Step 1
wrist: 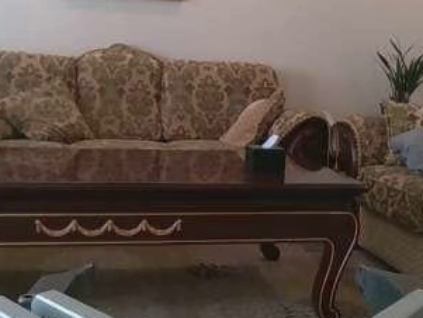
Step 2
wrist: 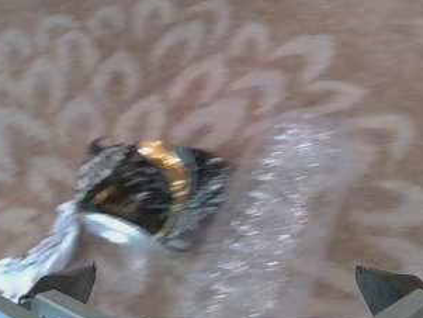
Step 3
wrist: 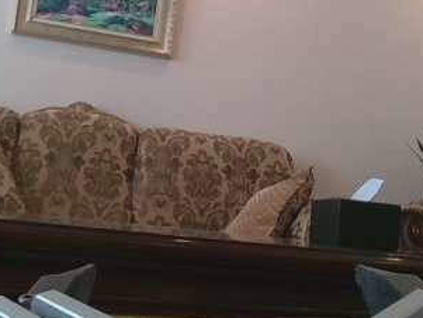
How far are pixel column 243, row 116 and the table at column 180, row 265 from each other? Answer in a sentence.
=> The real-world distance between pixel column 243, row 116 and the table at column 180, row 265 is approximately 2.37 m.
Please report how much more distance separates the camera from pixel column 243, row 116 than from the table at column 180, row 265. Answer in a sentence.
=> The depth of pixel column 243, row 116 minus the depth of the table at column 180, row 265 comes out to 2.33 m.
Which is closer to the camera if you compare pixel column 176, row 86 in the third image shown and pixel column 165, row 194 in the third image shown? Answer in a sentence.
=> For pixel column 176, row 86 in the third image shown versus pixel column 165, row 194 in the third image shown, closer to the camera is pixel column 165, row 194 in the third image shown.
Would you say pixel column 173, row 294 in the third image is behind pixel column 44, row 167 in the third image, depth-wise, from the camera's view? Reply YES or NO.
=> NO
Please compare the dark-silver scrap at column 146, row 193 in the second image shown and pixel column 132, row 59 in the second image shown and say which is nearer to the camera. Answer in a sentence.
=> Of the dark-silver scrap at column 146, row 193 in the second image shown and pixel column 132, row 59 in the second image shown, the camera is closer to the dark-silver scrap at column 146, row 193 in the second image shown.
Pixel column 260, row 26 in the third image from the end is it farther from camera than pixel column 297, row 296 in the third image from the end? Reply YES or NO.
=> YES
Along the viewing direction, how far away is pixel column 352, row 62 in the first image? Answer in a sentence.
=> Pixel column 352, row 62 in the first image appears at a camera distance of 4.08 m.
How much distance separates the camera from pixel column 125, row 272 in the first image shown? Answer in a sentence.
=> The image puts pixel column 125, row 272 in the first image shown at a depth of 2.41 m.
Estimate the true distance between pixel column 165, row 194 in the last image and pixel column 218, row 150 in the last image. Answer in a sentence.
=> A string stretched from pixel column 165, row 194 in the last image to pixel column 218, row 150 in the last image would measure 0.34 m.
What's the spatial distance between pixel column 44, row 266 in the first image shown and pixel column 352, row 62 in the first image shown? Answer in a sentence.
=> The Euclidean distance from pixel column 44, row 266 in the first image shown to pixel column 352, row 62 in the first image shown measures 2.71 m.
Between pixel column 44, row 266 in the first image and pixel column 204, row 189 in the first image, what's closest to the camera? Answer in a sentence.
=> In the depth comparison of pixel column 44, row 266 in the first image and pixel column 204, row 189 in the first image, the closer one is pixel column 204, row 189 in the first image.
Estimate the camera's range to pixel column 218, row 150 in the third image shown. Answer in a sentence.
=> From the lens, pixel column 218, row 150 in the third image shown is about 2.62 m away.
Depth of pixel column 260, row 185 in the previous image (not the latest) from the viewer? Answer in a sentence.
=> Pixel column 260, row 185 in the previous image (not the latest) lies at roughly 0.37 m from the camera.
